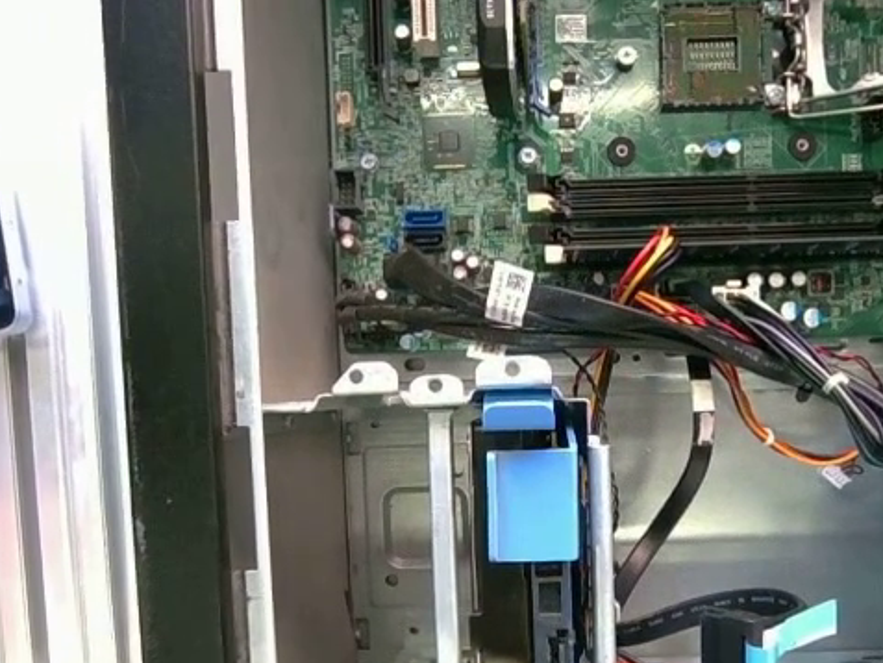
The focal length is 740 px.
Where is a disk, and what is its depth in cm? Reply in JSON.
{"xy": [532, 504], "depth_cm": 17.2}
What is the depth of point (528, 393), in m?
0.172
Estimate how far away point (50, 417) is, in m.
0.330
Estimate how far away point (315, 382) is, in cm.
27.8
